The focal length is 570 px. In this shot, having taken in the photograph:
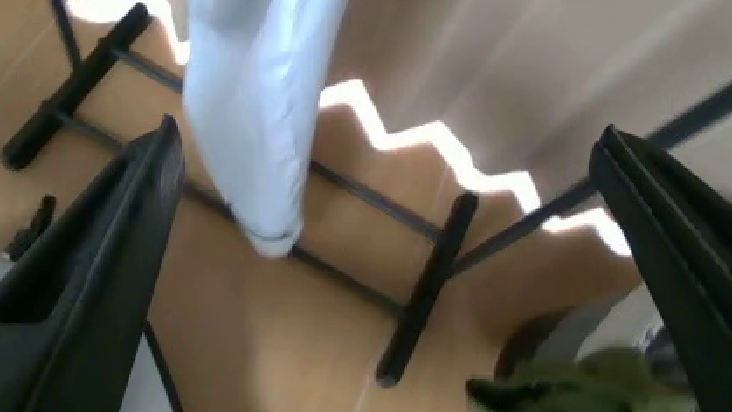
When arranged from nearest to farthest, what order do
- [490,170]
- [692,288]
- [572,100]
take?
[692,288] → [572,100] → [490,170]

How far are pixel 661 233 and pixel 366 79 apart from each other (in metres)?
0.950

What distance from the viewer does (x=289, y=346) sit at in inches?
40.12

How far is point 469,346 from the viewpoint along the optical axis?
1100mm

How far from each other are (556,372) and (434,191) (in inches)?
21.66

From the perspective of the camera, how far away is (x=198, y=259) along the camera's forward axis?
1.024 m

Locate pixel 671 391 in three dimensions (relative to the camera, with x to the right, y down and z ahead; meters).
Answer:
(0.324, 0.197, 0.621)

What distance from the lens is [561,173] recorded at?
1.111 m

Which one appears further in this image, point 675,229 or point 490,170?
point 490,170

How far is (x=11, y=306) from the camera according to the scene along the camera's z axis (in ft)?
0.392

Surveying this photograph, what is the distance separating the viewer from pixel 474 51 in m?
0.887

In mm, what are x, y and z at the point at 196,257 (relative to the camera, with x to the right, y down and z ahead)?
(-304, 92, 1023)

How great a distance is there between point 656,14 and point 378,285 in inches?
25.76

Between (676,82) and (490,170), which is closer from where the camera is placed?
(676,82)

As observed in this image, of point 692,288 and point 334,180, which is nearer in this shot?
point 692,288

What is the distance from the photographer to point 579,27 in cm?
75.7

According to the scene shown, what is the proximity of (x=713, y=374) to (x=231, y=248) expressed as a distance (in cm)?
97.1

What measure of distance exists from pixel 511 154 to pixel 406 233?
0.843 feet

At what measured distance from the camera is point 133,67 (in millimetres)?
1098

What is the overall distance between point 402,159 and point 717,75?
1.923 ft

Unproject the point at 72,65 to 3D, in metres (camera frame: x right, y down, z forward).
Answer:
(-0.547, -0.262, 1.027)

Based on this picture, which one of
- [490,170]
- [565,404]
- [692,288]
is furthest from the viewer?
[490,170]

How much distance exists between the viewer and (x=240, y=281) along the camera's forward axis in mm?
1028
